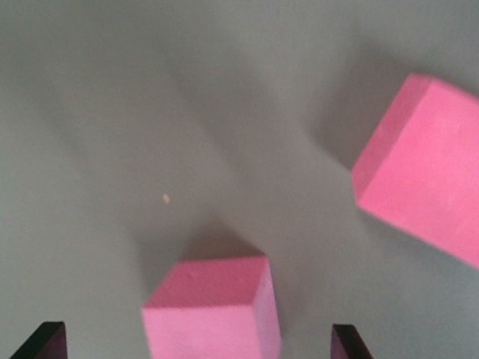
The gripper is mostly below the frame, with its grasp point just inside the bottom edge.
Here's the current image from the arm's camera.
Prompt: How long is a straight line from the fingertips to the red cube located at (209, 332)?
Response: approximately 0.063 meters

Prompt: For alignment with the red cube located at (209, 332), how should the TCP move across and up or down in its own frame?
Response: 0.002 meters to the right, then 0.020 meters down

